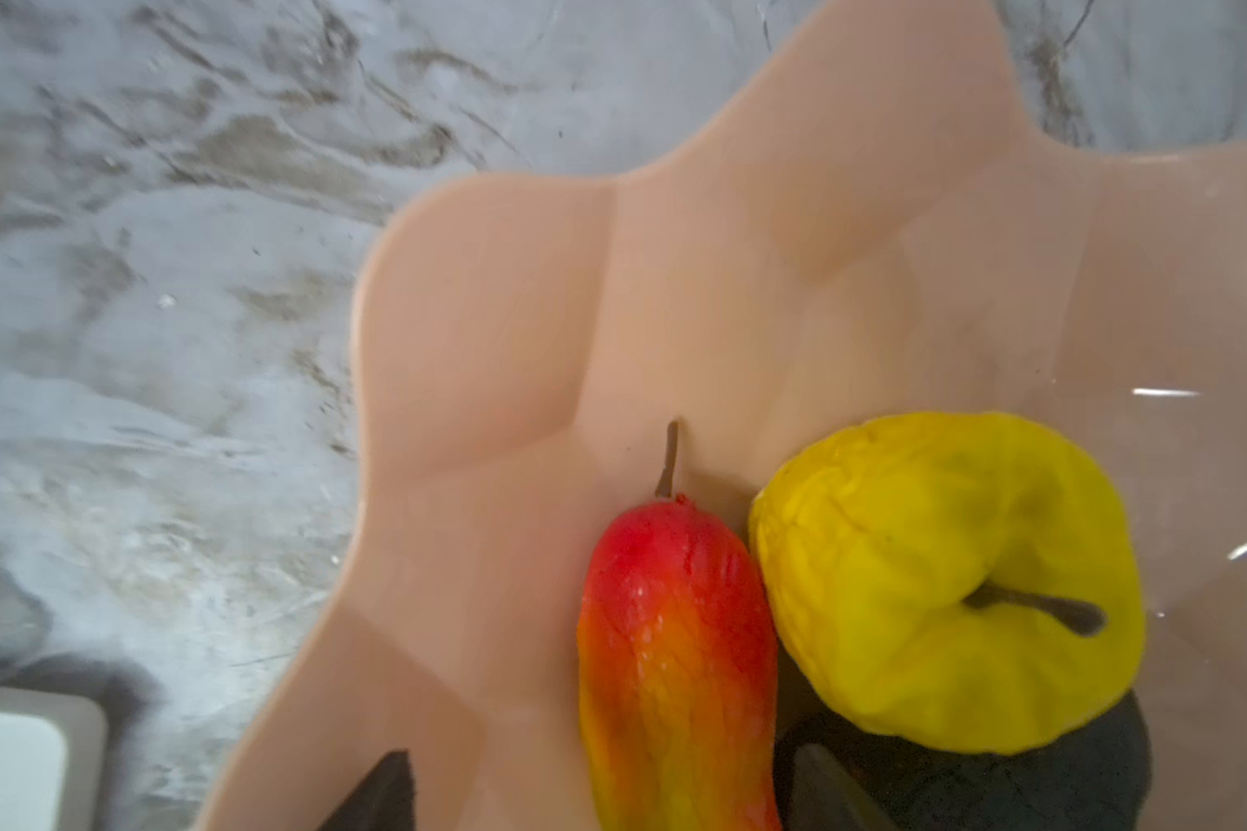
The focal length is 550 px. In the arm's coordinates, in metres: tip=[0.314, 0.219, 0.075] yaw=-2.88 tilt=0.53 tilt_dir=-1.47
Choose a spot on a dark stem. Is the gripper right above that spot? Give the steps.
Dark stem: at (669, 468)
Spot straight below the gripper: (589, 719)
Error right in the picture ~ 0.022 m
Error up in the picture ~ 0.051 m
Picture right, in the arm's axes = (cos(yaw), sin(yaw)) = (cos(-2.88), sin(-2.88)) = (-0.966, -0.259)
Picture up, in the arm's axes = (-sin(yaw), cos(yaw)) = (0.259, -0.966)
Move = error right * picture right + error up * picture up = 0.022 * (-0.966, -0.259) + 0.051 * (0.259, -0.966) = (-0.008, -0.055) m
Goal = tip + move = (0.314, 0.219) + (-0.008, -0.055) = (0.306, 0.164) m
Distance to move = sqrt((-0.008)**2 + (-0.055)**2) = 0.056 m
Lined up (within 0.02 m)? 0.056 >= 0.02, so no
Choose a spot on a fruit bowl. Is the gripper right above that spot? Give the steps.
Fruit bowl: at (870, 254)
Spot straight below the gripper: (589, 719)
Error right in the picture ~ 0.064 m
Error up in the picture ~ 0.097 m
Picture right, in the arm's axes = (cos(yaw), sin(yaw)) = (cos(-2.88), sin(-2.88)) = (-0.966, -0.259)
Picture up, in the arm's axes = (-sin(yaw), cos(yaw)) = (0.259, -0.966)
Move = error right * picture right + error up * picture up = 0.064 * (-0.966, -0.259) + 0.097 * (0.259, -0.966) = (-0.037, -0.110) m
Goal = tip + move = (0.314, 0.219) + (-0.037, -0.110) = (0.277, 0.109) m
Distance to move = sqrt((-0.037)**2 + (-0.110)**2) = 0.116 m
Lined up (within 0.02 m)? 0.116 >= 0.02, so no
